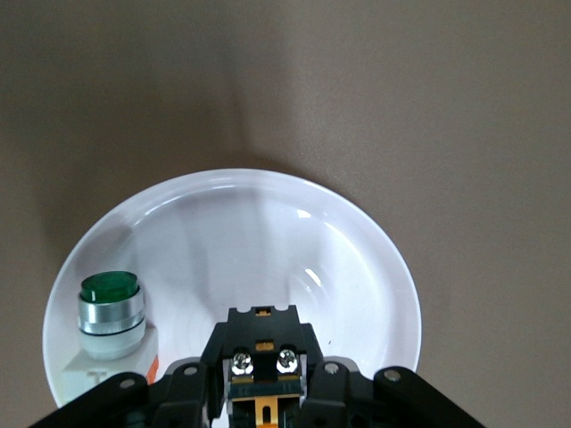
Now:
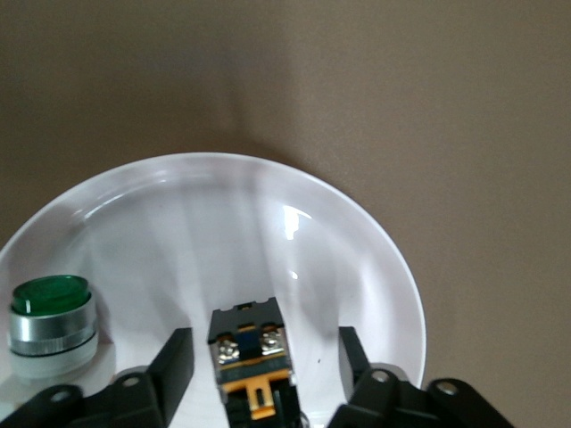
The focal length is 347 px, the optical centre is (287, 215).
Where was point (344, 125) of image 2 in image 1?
[345, 139]
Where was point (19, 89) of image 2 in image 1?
[79, 123]
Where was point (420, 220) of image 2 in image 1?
[417, 219]
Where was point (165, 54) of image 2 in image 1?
[192, 88]
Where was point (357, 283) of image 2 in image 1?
[361, 275]
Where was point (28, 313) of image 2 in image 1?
[93, 301]
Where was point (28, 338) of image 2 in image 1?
[94, 320]
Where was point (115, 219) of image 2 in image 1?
[156, 225]
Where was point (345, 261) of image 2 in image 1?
[350, 257]
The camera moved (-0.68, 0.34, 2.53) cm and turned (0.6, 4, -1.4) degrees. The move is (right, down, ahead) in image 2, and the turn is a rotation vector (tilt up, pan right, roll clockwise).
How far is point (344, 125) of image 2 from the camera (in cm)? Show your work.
Match in image 1: (345, 139)
Lens distortion: small
Without the rotation = (345, 139) rotated by (-0.6, -4, 1.4) degrees = (322, 145)
Shift in x = 322 - 344 = -22 px
Pixels from centre = 322 - 287 = 35 px
Depth = (focal length · move right - pixels from centre · move ahead) / shift = (347 · (-0.68) - 35 · 2.53) / (-22) = (-235.96 - 88.55) / (-22) = -324.51 / (-22) = 14.8 cm
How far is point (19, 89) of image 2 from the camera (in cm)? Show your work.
Match in image 1: (79, 123)
Lens distortion: small
Without the rotation = (79, 123) rotated by (-0.6, -4, 1.4) degrees = (48, 117)
Shift in x = 48 - 19 = 29 px
Pixels from centre = 48 - 287 = -239 px
Depth = (focal length · move right - pixels from centre · move ahead) / shift = (347 · (-0.68) - (-239) · 2.53) / 29 = (-235.96 - (-604.67)) / 29 = 368.71 / 29 = 12.7 cm
